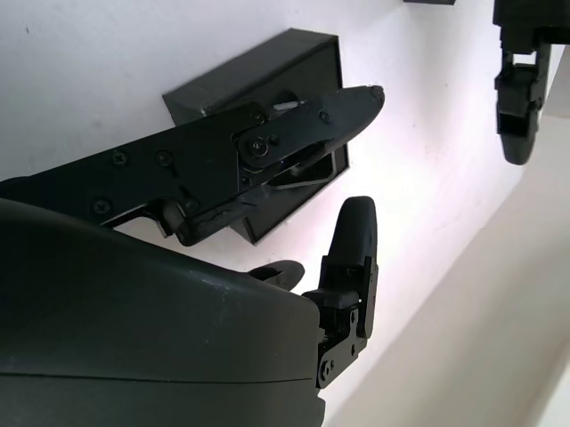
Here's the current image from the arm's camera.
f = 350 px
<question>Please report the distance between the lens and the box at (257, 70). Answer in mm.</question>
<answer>The scene depth at the box at (257, 70) is 161 mm.</answer>
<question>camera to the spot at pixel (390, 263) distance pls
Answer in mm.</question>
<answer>The z-distance from the camera to the spot at pixel (390, 263) is 476 mm.</answer>
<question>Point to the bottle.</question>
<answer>I can't see the bottle here.</answer>
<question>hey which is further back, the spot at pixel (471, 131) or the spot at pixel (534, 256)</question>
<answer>Depth comparison of the spot at pixel (471, 131) and the spot at pixel (534, 256): the farther is the spot at pixel (534, 256).</answer>
